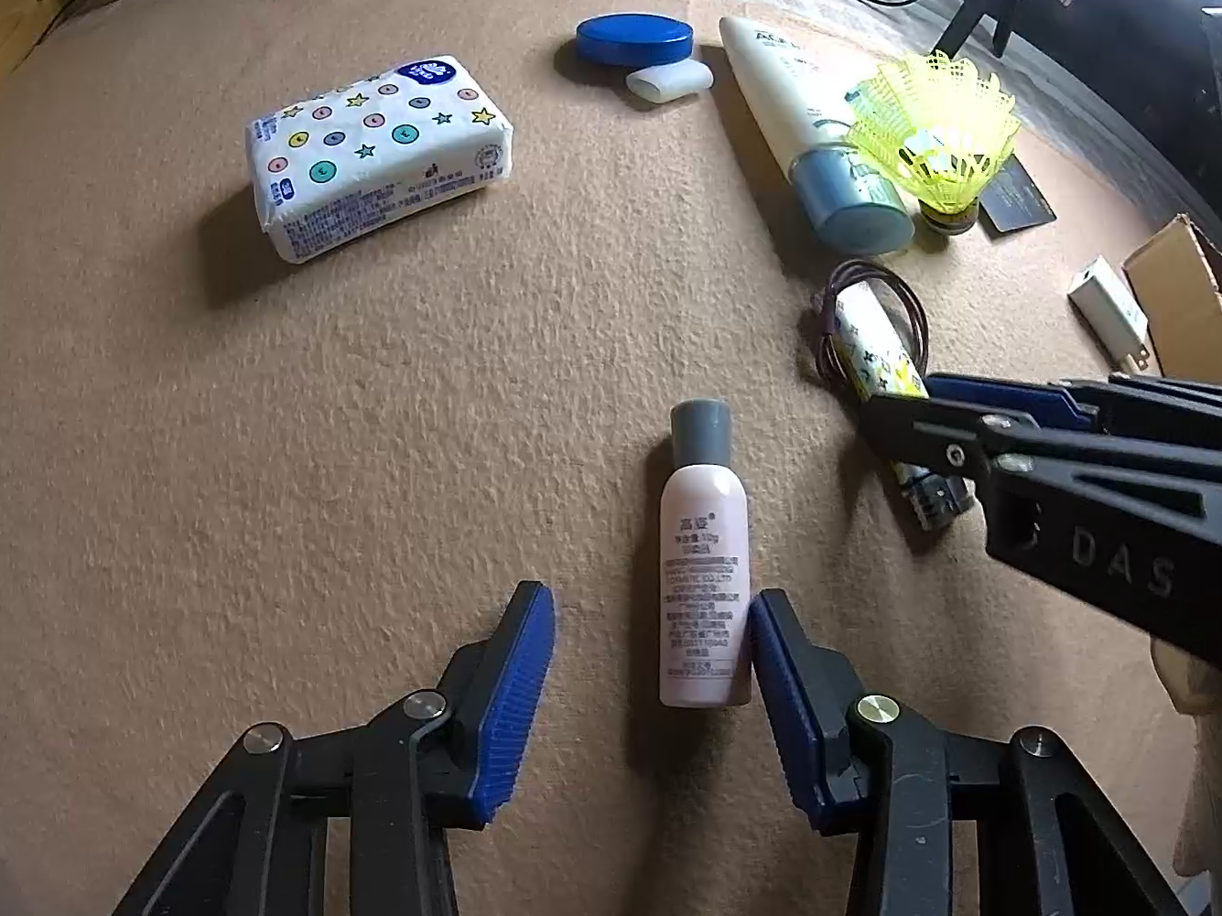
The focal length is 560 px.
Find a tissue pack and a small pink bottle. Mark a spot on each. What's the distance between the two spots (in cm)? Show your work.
Tissue pack: at (379, 152), depth: about 12.0 cm
Small pink bottle: at (704, 568), depth: about 11.5 cm
Gap across the image: about 13.2 cm
Depth gap = 12.0 - 11.5 = 0.5 cm
Straight-line distance = sqrt(gap across the image^2 + depth gap^2) = sqrt(13.2^2 + 0.5^2) = 13.2 cm
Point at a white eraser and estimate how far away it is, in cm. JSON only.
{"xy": [669, 80], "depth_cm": 18.2}
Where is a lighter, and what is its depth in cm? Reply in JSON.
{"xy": [878, 353], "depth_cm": 15.4}
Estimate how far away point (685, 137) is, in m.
0.185
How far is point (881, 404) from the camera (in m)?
0.143
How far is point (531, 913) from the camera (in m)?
0.094
